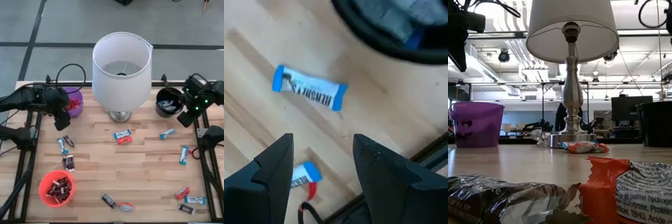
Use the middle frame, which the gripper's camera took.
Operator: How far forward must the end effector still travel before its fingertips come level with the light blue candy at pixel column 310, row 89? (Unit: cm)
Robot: Around 14.0 centimeters to go.
